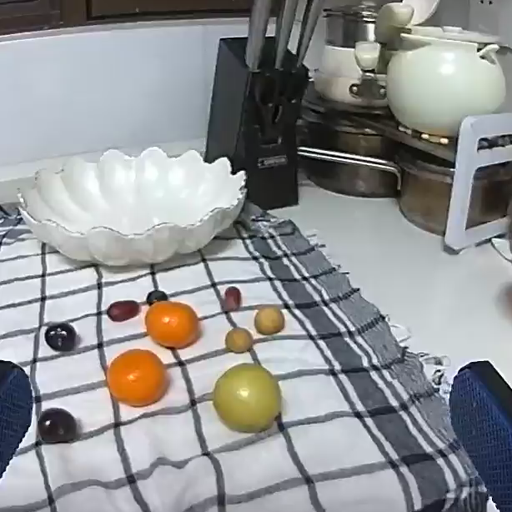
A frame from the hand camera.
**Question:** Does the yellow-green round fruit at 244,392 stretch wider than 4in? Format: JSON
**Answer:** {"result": false}

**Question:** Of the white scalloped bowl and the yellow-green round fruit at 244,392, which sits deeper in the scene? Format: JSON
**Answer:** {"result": "white scalloped bowl"}

